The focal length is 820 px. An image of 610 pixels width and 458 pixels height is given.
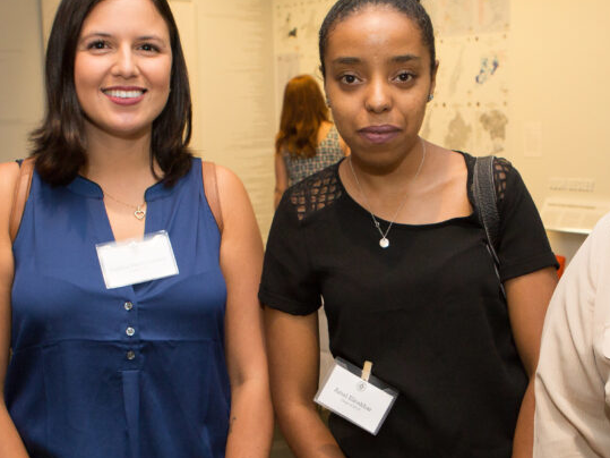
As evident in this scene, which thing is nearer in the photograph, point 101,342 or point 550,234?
point 101,342

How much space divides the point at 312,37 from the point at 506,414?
15.8 feet

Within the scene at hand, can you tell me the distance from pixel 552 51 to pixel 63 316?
3740mm

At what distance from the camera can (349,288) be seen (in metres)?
1.51

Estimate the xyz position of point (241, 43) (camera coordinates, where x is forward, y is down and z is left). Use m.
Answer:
(6.11, -1.38, 0.47)

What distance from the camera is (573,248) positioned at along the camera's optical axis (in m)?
4.51

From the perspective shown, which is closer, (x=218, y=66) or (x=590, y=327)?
(x=590, y=327)

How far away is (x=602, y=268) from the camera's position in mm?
1315

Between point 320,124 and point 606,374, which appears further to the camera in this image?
point 320,124

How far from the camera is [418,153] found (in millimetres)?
1592

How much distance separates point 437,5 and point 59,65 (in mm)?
3937

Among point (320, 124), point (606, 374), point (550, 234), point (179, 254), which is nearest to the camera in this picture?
point (606, 374)

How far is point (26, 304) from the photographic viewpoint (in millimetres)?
1455

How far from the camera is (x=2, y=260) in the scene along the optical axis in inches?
58.6

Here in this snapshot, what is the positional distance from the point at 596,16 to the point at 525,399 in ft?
11.0

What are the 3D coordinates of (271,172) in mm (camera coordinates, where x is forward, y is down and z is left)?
(6326, -432, 263)

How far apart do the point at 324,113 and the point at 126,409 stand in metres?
4.15

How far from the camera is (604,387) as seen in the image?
1.30 meters

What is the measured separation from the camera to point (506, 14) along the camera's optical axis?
15.6 feet

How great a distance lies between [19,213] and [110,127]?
0.78ft

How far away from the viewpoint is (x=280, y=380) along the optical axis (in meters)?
1.63

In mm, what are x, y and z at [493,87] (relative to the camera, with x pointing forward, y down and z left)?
(4862, -825, -1101)

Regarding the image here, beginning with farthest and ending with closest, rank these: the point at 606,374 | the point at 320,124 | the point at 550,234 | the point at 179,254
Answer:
1. the point at 320,124
2. the point at 550,234
3. the point at 179,254
4. the point at 606,374
